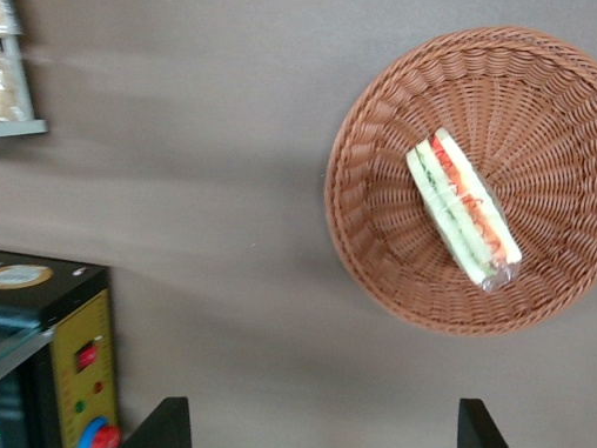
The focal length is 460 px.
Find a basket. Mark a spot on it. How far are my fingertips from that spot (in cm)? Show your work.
Where the fingertips would meet: at (327, 405), depth ≈ 16.3 cm
Basket: at (570, 125), depth ≈ 44.3 cm
Ahead = object depth - fingertip depth = 44.3 - 16.3 = 28.0 cm
Right of the fingertips ≈ 21.6 cm
Down from the fingertips ≈ -18.3 cm
Straight-line distance = √(ahead² + right² + down²) = √(28.0² + 21.6² + (-18.3)²) = 39.8 cm
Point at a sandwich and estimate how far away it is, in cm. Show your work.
Position in the image: (463, 211)
Edge pixels: (423, 141), (505, 284)
Size in pixels = √((505 - 423)² + (284 - 141)²) = 165 px
Actual size ≈ 15.3 cm
Distance from the camera = focal length × actual size / size in pixels = 460 × 15.3 / 165 = 42.7 cm
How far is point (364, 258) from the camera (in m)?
0.473
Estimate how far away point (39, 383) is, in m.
0.443
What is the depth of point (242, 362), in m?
0.572
